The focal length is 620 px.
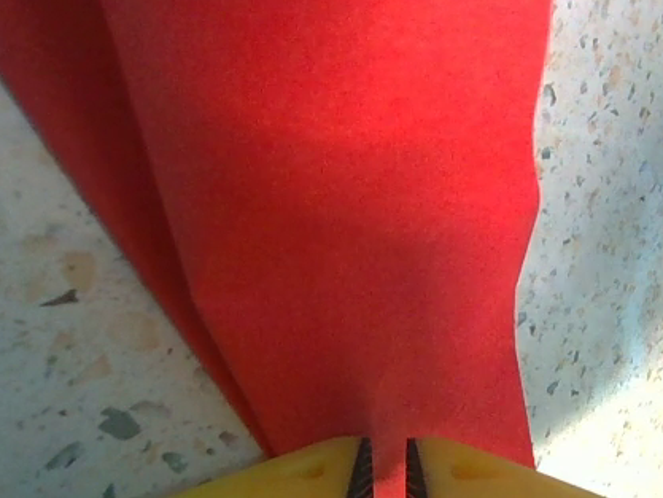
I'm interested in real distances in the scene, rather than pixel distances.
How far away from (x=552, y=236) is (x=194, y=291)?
0.076 m

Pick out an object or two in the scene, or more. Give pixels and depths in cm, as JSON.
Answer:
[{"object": "paper plane", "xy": [347, 145], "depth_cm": 7.7}]

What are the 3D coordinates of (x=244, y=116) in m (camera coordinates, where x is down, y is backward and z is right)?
(-0.014, -0.067, -0.009)

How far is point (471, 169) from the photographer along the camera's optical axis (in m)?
0.092

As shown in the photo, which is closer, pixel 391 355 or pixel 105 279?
pixel 105 279

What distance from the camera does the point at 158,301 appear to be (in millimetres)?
68

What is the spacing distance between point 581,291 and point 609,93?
0.042 meters

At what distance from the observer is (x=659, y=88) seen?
13.2 centimetres

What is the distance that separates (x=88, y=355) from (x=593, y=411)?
0.129 m

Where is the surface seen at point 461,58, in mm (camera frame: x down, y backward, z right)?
(-27, -86, 18)

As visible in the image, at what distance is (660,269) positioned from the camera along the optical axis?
158 millimetres

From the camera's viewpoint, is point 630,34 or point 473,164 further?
point 630,34

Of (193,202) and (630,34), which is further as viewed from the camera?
(630,34)

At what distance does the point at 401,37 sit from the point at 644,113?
0.079 m

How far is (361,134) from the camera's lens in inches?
3.06

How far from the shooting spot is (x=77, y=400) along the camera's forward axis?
65 mm

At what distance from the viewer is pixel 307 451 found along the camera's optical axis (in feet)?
0.270

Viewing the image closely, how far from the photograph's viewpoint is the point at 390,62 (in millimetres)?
78
